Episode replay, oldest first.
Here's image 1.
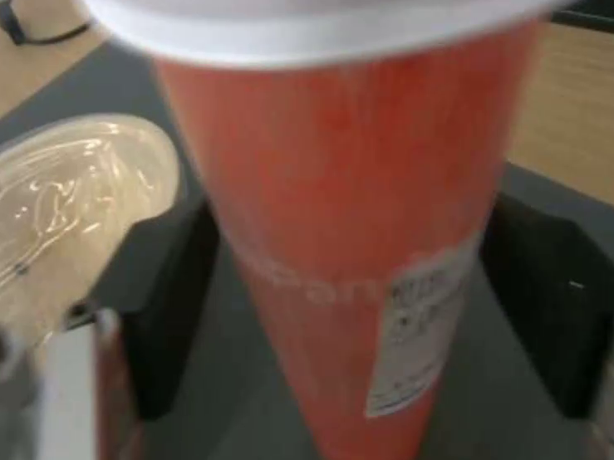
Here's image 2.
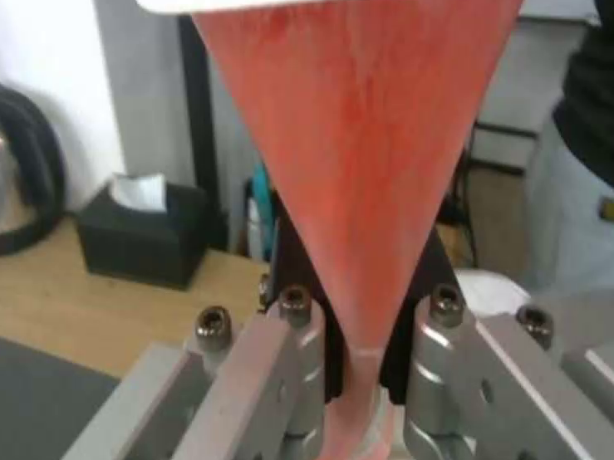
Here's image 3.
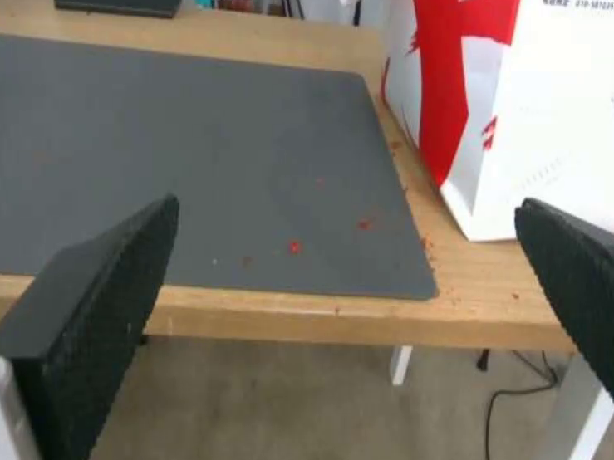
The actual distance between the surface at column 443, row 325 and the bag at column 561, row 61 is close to 17.0cm.
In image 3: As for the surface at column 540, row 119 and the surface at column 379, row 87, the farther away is the surface at column 379, row 87.
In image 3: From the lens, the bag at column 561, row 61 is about 29.0cm away.
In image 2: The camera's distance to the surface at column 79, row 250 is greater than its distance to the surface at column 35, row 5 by 14.8cm.
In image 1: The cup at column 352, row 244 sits 7.0cm from the camera.
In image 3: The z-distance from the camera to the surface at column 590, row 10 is 27.6cm.
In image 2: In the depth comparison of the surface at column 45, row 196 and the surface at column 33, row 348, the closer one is the surface at column 33, row 348.
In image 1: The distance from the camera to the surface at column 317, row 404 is 12.8cm.
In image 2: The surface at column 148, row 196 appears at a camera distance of 78.8cm.
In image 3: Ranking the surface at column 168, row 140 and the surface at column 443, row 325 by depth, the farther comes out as the surface at column 168, row 140.
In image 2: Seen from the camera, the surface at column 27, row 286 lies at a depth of 78.0cm.
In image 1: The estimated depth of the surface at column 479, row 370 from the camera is 19.4cm.
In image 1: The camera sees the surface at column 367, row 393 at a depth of 11.2cm.
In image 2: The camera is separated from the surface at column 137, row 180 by 78.6cm.
